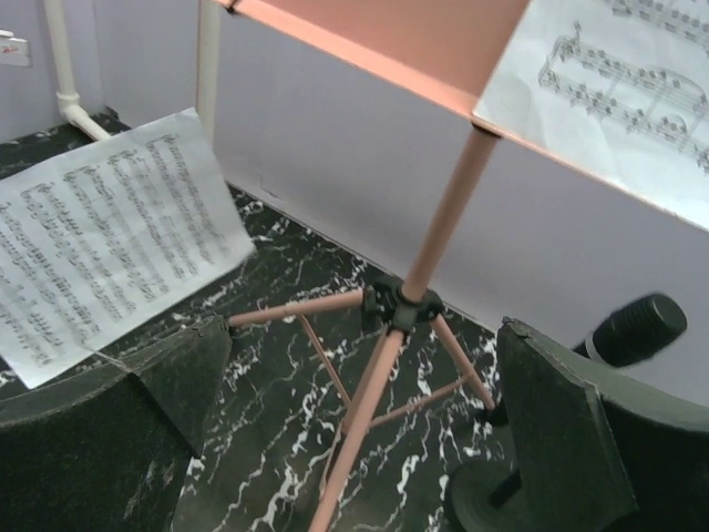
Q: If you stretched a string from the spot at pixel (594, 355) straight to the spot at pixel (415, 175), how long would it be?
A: 0.429 meters.
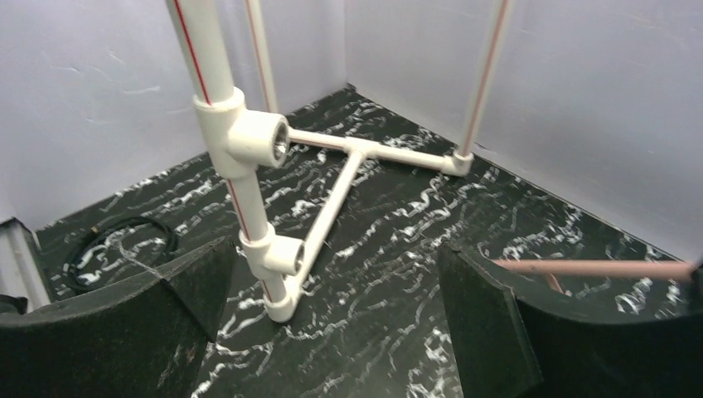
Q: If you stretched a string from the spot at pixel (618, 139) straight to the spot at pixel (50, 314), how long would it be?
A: 0.686 meters.
